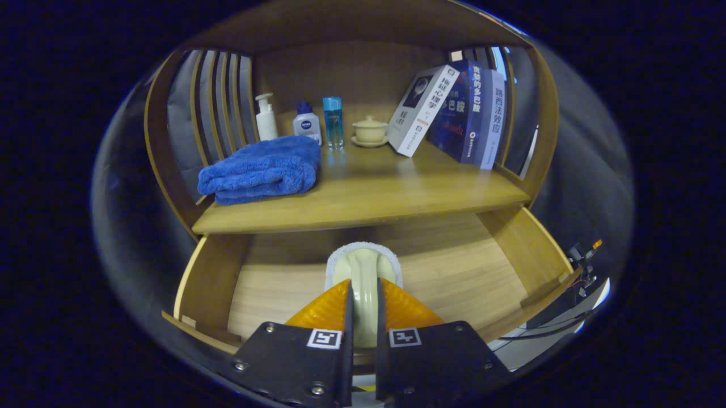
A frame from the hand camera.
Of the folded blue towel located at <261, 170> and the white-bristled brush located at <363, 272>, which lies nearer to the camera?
white-bristled brush
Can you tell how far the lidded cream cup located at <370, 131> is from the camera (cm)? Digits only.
36
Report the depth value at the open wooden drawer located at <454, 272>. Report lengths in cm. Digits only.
26
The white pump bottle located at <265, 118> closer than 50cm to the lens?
Yes.
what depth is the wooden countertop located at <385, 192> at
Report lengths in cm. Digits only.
24
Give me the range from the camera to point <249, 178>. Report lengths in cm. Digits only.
19
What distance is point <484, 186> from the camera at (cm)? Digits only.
25
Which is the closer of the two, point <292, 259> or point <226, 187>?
point <226, 187>
